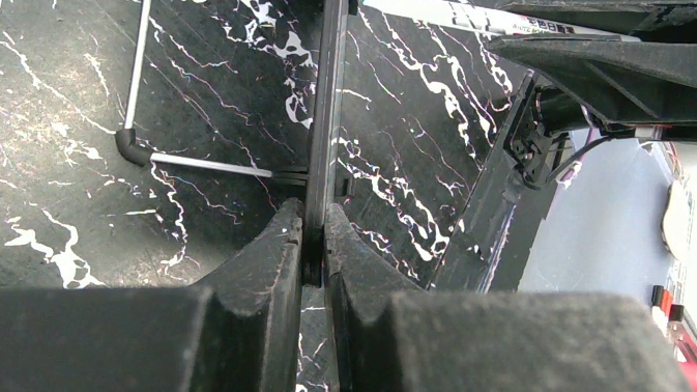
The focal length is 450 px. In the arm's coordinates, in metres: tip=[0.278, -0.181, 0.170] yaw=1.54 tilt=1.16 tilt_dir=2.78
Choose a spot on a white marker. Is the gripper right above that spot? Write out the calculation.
White marker: pixel (434, 11)
Where the gripper would land: (158, 220)
Offset right in the image: about 0.051 m
Offset up in the image: about 0.083 m
Image right, in the arm's axes = (cos(yaw), sin(yaw)) = (cos(1.54), sin(1.54)) = (0.031, 1.000)
Image up, in the arm's axes = (-sin(yaw), cos(yaw)) = (-1.000, 0.031)
Move = offset right * image right + offset up * image up = 0.051 * (0.031, 1.000) + 0.083 * (-1.000, 0.031) = (-0.081, 0.054) m
Goal = tip + move = (0.278, -0.181) + (-0.081, 0.054) = (0.197, -0.127) m
Length of the move = sqrt((-0.081)^2 + 0.054^2) = 0.097 m
Lined up (within 0.02 m)? 0.097 >= 0.02, so no
